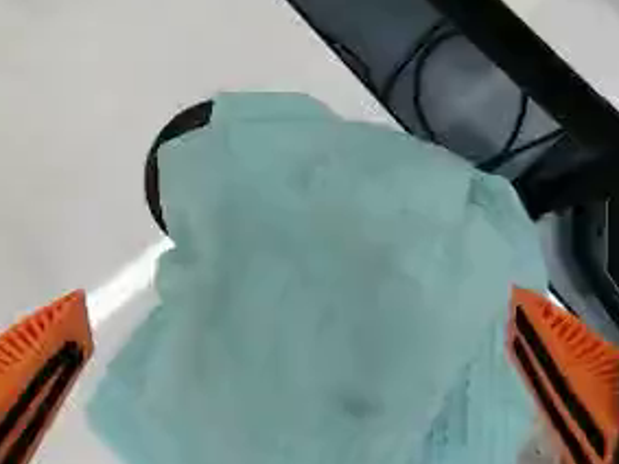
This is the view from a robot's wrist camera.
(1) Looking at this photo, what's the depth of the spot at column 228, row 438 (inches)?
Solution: Roughly 10.3 inches from the viewpoint.
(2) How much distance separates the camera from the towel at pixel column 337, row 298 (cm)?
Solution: Roughly 24.3 centimetres from the viewpoint.
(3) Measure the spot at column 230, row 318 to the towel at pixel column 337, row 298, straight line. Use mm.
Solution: Looks like 52 millimetres.
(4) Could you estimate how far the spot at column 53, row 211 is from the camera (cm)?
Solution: Estimated at 29.8 centimetres.
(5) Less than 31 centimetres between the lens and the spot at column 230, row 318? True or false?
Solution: true
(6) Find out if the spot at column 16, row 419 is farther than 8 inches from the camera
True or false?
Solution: false
